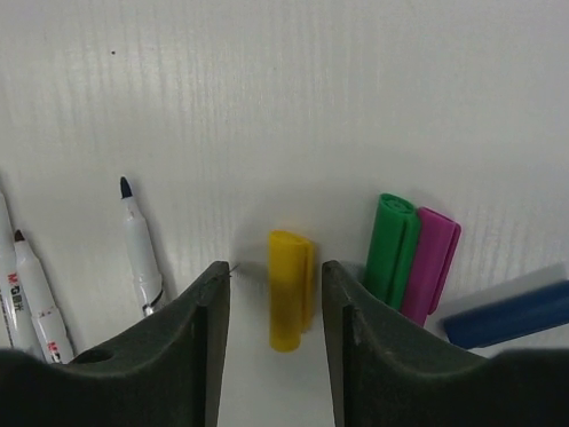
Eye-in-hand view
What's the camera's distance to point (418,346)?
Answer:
I'd estimate 3.1 in.
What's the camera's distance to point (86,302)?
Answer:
I'd estimate 6.6 in.
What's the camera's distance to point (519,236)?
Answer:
I'd estimate 5.4 in.
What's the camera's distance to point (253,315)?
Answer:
I'd estimate 6.2 in.
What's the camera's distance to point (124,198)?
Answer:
I'd estimate 5.9 in.
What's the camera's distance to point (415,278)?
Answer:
I'd estimate 5.4 in.
